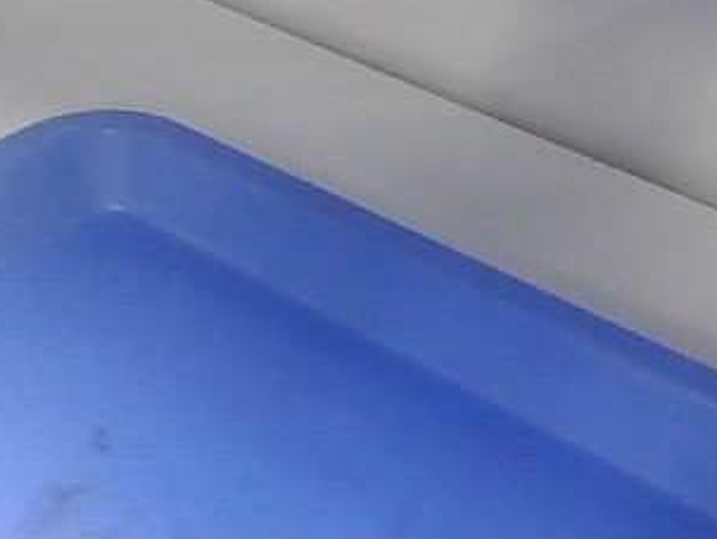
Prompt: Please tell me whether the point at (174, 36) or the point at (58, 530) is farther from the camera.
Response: The point at (174, 36)

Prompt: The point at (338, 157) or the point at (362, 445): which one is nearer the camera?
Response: The point at (362, 445)

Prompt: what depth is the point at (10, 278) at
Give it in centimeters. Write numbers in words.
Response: Thirty-eight centimetres

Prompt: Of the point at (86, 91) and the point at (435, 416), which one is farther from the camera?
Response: The point at (86, 91)

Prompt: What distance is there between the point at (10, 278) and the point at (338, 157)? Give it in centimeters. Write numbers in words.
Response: Fourteen centimetres

